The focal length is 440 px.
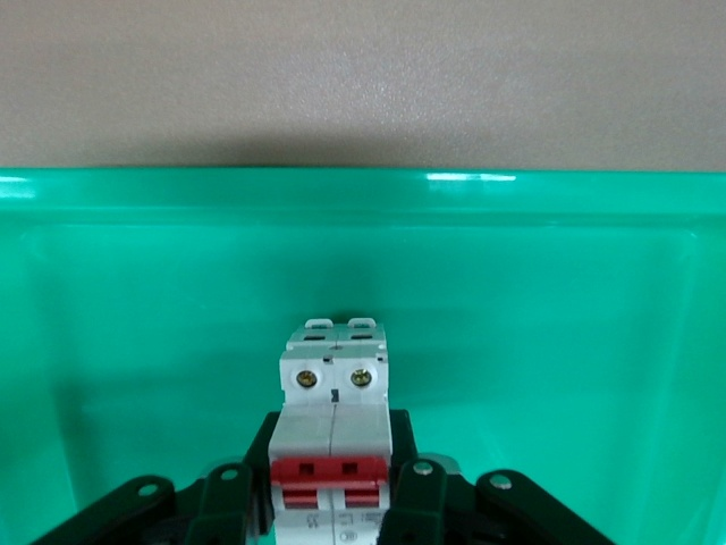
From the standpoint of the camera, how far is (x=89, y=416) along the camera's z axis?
20.0cm

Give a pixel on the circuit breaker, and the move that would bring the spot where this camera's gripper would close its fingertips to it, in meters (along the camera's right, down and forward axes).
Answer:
(334,419), offset (0.001, -0.015, -0.028)

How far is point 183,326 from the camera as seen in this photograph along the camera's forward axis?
0.188 metres

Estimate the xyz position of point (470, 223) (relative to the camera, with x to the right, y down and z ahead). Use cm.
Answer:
(4.2, -2.0, 17.6)

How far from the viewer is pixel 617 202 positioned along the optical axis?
14.5 centimetres

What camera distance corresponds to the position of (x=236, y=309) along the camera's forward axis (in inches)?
7.32

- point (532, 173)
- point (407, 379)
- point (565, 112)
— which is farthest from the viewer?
point (407, 379)

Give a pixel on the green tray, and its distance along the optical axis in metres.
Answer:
(340, 187), 0.143 metres

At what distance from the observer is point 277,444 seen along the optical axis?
125 mm

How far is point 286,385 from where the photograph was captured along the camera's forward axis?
0.143m

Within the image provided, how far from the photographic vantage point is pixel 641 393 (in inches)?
7.88

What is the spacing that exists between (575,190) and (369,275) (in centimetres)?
8.3

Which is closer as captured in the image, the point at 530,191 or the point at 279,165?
the point at 530,191

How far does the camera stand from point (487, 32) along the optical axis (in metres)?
0.158

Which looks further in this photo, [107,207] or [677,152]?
[677,152]

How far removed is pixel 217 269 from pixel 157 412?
3.00 inches

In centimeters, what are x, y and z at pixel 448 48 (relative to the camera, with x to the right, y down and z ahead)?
(3.0, -8.3, 15.9)

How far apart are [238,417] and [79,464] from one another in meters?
0.082
